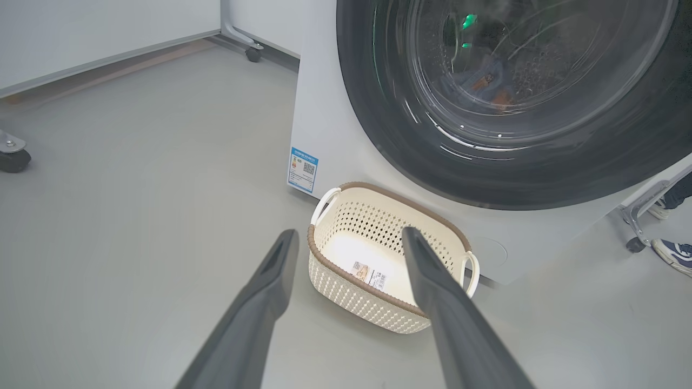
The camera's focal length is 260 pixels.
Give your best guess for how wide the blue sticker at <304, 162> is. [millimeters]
about 61mm
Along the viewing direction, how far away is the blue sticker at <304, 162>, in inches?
about 21in
